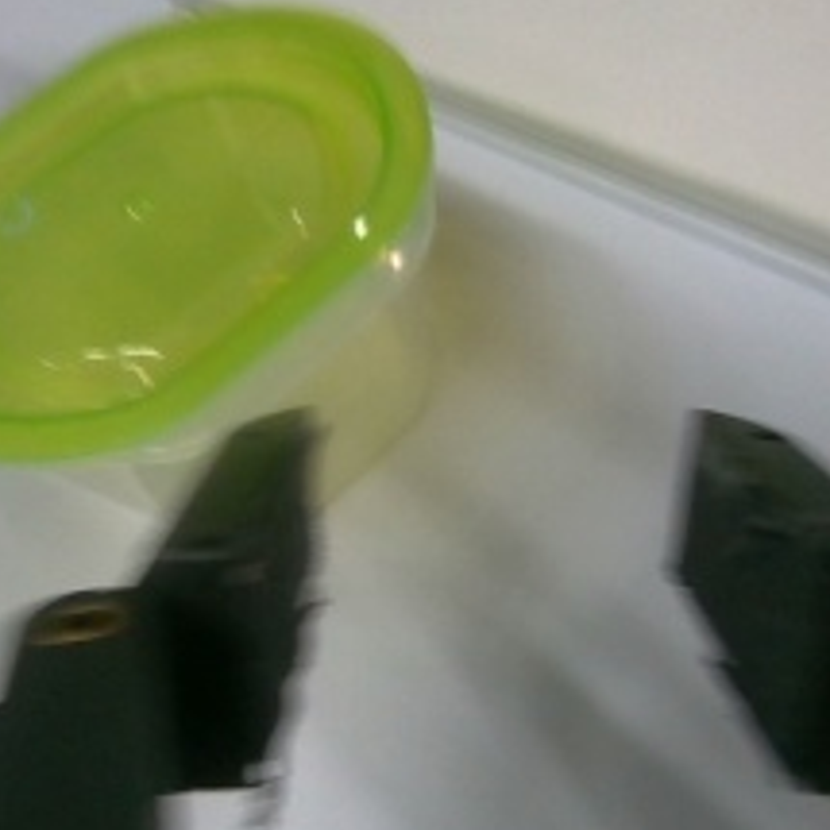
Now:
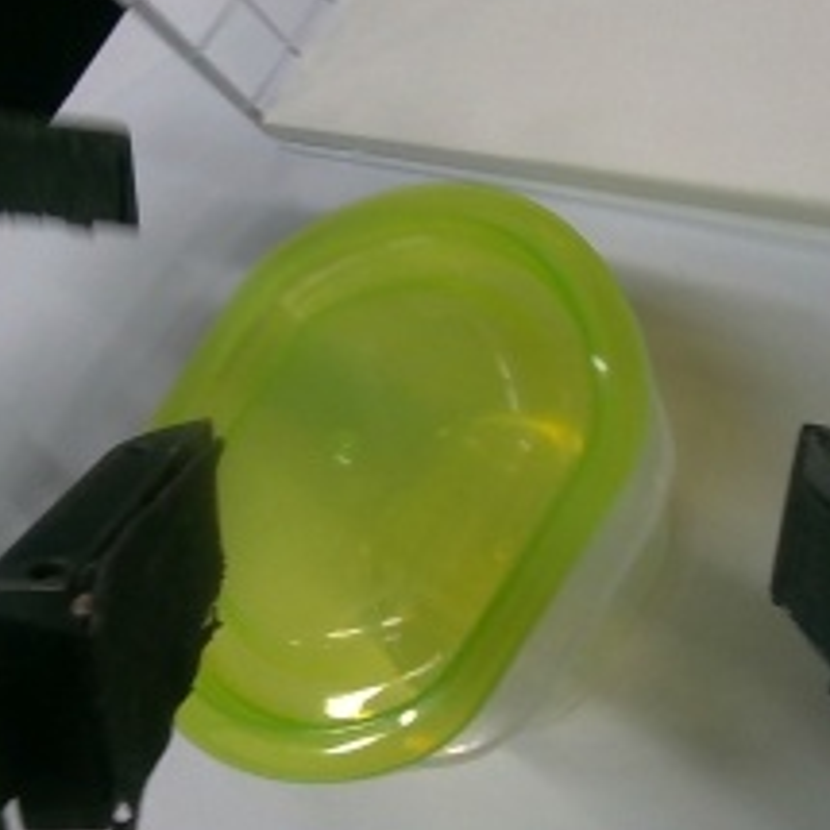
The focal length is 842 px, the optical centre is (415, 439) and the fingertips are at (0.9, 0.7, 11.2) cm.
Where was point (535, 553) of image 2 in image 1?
[259, 316]
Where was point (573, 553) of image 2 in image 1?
[288, 325]
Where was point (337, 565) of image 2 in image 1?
[93, 294]
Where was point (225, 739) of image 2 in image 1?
out of view
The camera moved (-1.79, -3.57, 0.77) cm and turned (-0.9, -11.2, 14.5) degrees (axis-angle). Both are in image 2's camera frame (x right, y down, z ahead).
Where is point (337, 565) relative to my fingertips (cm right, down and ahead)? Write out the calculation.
Same point in image 1: (93, 294)
Lens distortion: small
Without the rotation = (93, 294) rotated by (0.9, 11.2, -14.5) degrees = (243, 350)
Shift in y = 350 - 565 = -215 px
Pixels from centre = 350 - 439 = -89 px
Depth = (focal length * move down - pixels from centre * move ahead) / shift = (842 * (-3.57) - (-89) * 0.77) / (-215) = (-3005.94 - (-68.53)) / (-215) = -2937.41 / (-215) = 13.7 cm
Right of the camera = (x - centre x) * depth / focal length = (337 - 415) * 13.7 / 842 = -1.3 cm
Down from the camera = (y - centre y) * depth / focal length = (565 - 439) * 13.7 / 842 = 2.1 cm
From the fingertips = (right, down, depth) - fingertips = (-1.3, 2.1, 13.7) - (0.9, 0.7, 11.2) = (-2.2, 1.4, 2.5) cm
Between the fingers? no
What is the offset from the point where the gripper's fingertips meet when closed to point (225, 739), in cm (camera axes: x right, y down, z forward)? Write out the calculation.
Same point in image 1: out of view, so can't triangulate
Depth by eye: about 13.0 cm
Right of the camera = (x - centre x) * depth / focal length = (225 - 415) * 13.0 / 842 = -2.9 cm
Down from the camera = (y - centre y) * depth / focal length = (739 - 439) * 13.0 / 842 = 4.6 cm
From the fingertips = (right, down, depth) - fingertips = (-2.9, 4.6, 13.0) - (0.9, 0.7, 11.2) = (-3.8, 3.9, 1.8) cm
Between the fingers? no
